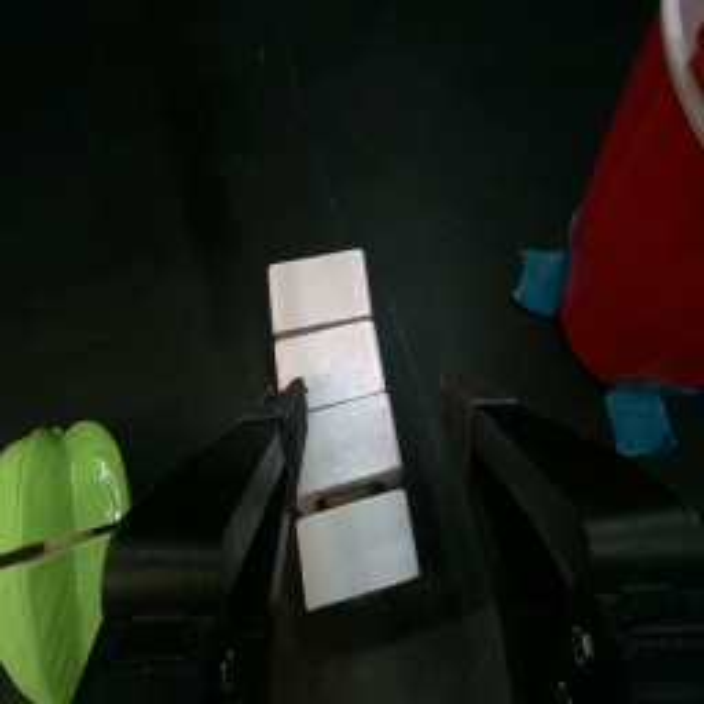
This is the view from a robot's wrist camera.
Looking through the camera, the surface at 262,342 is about 18.7 centimetres away.
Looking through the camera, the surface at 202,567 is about 7.0 centimetres away.
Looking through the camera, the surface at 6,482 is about 13.0 centimetres away.
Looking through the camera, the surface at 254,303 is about 19.3 centimetres away.
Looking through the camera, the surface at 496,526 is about 11.4 centimetres away.
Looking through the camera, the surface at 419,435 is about 17.5 centimetres away.
